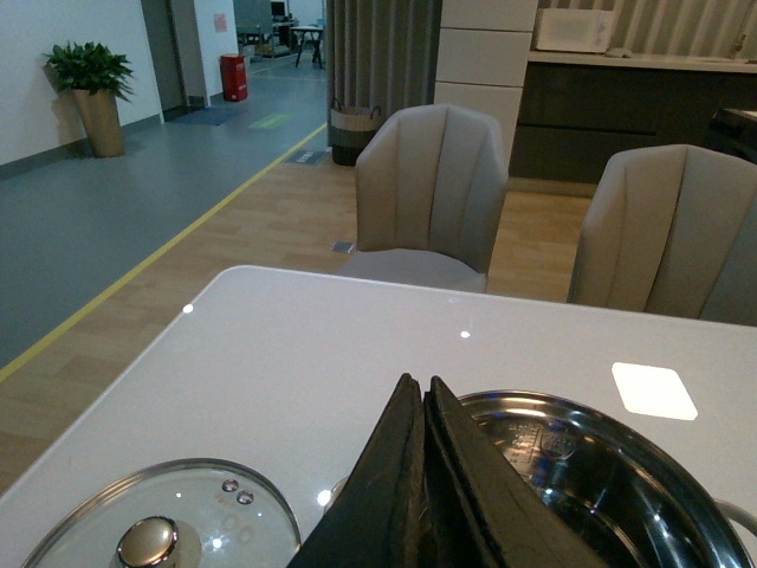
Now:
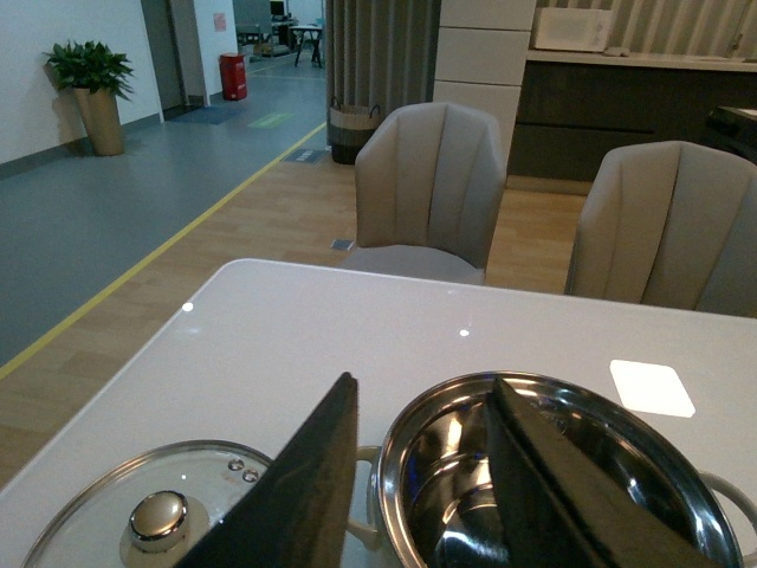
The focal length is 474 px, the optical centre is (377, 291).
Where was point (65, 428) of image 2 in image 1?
[55, 445]
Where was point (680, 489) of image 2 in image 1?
[697, 520]
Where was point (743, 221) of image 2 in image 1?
[750, 227]
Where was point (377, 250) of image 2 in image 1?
[378, 254]
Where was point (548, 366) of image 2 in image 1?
[550, 375]
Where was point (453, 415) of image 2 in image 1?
hidden
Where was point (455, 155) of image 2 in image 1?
[457, 158]
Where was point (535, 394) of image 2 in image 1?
[543, 415]
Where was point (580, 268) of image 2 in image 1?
[583, 274]
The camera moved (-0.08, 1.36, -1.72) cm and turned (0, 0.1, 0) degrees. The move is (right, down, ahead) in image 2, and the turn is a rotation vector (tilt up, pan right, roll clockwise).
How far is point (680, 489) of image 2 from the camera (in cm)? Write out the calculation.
Match in image 1: (697, 520)
Lens distortion: small
With the camera's turn undone = (697, 520) rotated by (0, -0.1, 0) degrees = (696, 520)
Parallax in y = 520 - 489 = 31 px
Pixels from centre = 520 - 291 = 229 px
Depth = (focal length * move down - pixels from centre * move ahead) / parallax = (474 * 1.36 - 229 * (-1.72)) / 31 = (644.64 - (-393.88)) / 31 = 1038.52 / 31 = 33.5 cm
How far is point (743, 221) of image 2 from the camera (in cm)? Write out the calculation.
Match in image 1: (750, 227)
Lens distortion: small
With the camera's turn undone = (750, 227) rotated by (0, -0.1, 0) degrees = (749, 227)
Parallax in x = 749 - 743 = 6 px, too small to triangulate
Depth by eye ≈ 106.3 cm
